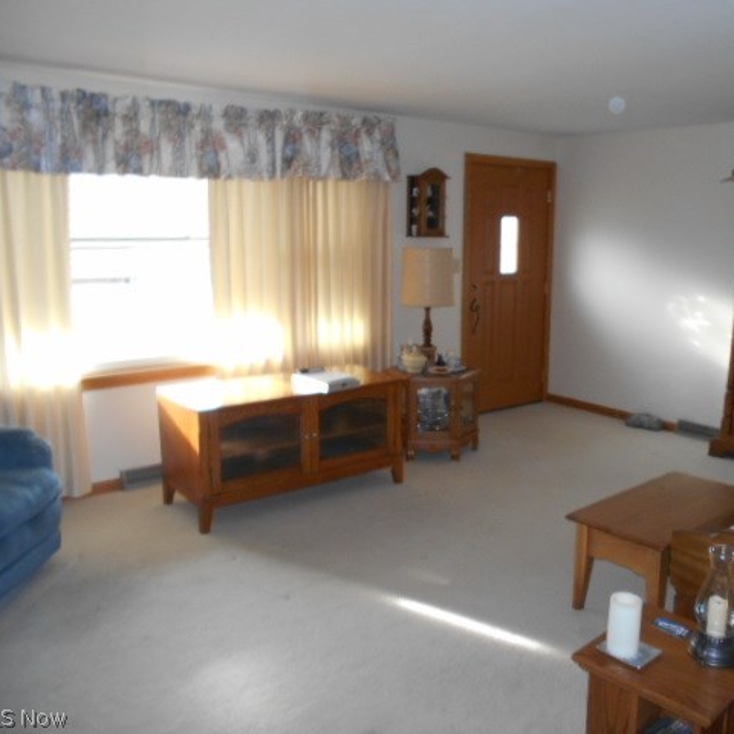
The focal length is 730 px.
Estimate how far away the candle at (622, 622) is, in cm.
177.6
